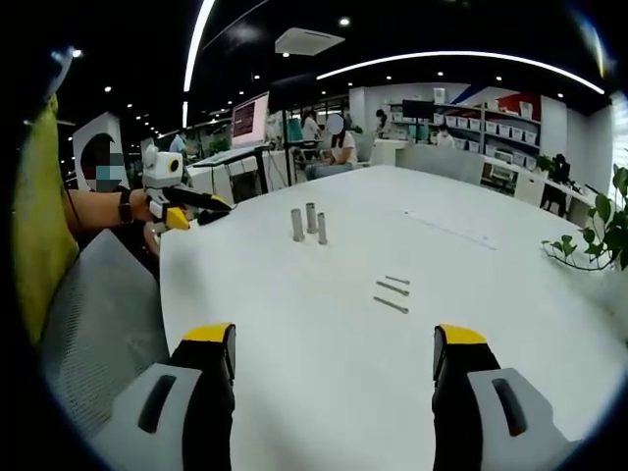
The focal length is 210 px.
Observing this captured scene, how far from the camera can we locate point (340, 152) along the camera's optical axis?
87.89 inches

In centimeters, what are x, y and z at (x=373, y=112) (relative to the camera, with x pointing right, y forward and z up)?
(140.2, 524.7, 370.4)

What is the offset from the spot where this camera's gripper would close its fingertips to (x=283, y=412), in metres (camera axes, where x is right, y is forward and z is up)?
(-0.045, 0.016, -0.104)

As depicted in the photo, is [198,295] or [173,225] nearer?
[173,225]

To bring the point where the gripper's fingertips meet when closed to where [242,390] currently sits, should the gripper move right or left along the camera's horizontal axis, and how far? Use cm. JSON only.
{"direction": "left", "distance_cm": 9.0}

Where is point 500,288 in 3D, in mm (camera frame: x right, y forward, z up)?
(291, 246, -86)

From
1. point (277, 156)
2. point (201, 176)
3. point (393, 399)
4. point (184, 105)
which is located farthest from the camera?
point (184, 105)

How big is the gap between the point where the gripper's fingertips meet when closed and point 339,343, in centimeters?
10.8

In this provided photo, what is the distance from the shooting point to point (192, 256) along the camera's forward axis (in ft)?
1.292

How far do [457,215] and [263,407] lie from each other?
0.607 m

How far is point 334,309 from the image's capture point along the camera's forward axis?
263 millimetres

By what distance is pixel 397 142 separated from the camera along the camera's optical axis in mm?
3494

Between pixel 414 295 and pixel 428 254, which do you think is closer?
pixel 414 295

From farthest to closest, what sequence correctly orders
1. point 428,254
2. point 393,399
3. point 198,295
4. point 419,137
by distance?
point 419,137 > point 428,254 > point 198,295 > point 393,399

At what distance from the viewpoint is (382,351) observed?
0.656 ft

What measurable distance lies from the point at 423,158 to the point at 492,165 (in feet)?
10.972

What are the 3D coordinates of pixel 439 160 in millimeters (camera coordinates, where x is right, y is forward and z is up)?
(618, 962, 422)

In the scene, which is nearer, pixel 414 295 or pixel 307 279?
pixel 414 295

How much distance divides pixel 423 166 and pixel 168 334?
1259mm

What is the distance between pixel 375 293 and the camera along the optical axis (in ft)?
0.927

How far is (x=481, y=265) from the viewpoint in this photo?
30.7 cm

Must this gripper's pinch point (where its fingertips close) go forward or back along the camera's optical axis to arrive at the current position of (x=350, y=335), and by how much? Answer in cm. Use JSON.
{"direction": "forward", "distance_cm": 9.9}

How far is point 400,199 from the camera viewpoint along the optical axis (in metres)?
0.622

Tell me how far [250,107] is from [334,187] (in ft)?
1.855

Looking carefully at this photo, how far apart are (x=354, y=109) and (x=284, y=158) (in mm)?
4714

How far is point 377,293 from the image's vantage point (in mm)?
282

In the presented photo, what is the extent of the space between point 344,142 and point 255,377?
95.05 inches
